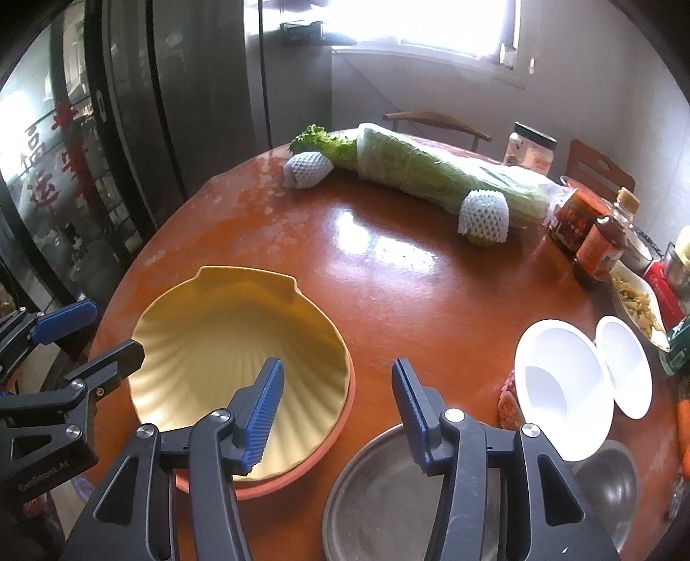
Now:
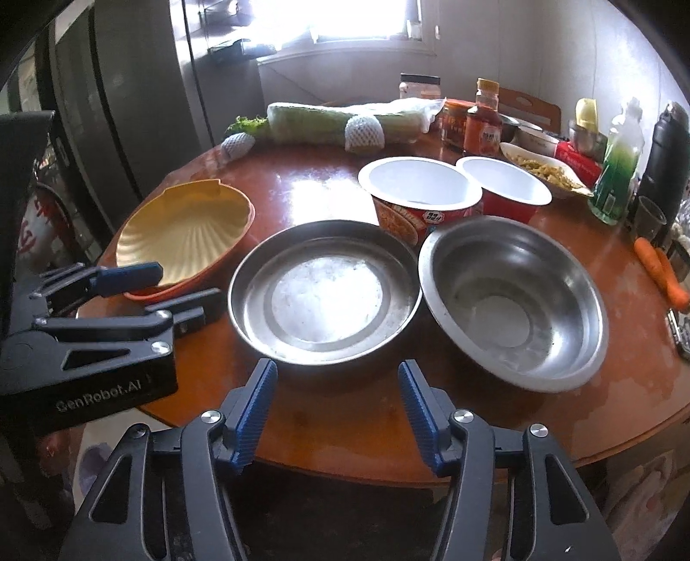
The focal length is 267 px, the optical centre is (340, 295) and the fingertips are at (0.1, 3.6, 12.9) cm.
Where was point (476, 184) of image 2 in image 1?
[610, 397]
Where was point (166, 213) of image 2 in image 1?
[203, 306]
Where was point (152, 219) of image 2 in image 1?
[181, 314]
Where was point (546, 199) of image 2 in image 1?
[647, 401]
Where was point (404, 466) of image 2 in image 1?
out of view
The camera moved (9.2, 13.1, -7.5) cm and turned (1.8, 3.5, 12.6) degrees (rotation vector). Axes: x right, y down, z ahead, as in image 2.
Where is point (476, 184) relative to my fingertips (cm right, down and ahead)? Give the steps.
Match in image 1: (610, 397)
Lens distortion: too large to triangulate
Estimated depth ~ 19.8 cm
Right of the camera ~ 12.0 cm
Down from the camera ~ -9.7 cm
From the fingertips = (right, down, depth) - fingertips = (12.0, -9.7, 19.8) - (0.1, 3.6, 12.9) = (11.9, -13.3, 6.9) cm
Between the fingers? no
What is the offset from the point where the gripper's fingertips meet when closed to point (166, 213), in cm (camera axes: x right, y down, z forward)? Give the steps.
Match in image 1: (203, 306)
Lens distortion: too large to triangulate
Estimated depth ~ 24.6 cm
Right of the camera ~ -19.9 cm
Down from the camera ~ -9.3 cm
From the fingertips = (right, down, depth) - fingertips = (-19.9, -9.3, 24.6) - (0.1, 3.6, 12.9) = (-20.0, -12.9, 11.7) cm
Between the fingers? no
